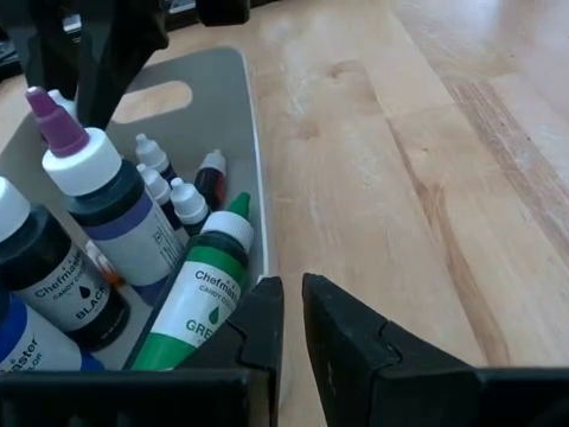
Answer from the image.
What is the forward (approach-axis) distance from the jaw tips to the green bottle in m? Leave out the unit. 0.050
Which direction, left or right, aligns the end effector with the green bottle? left
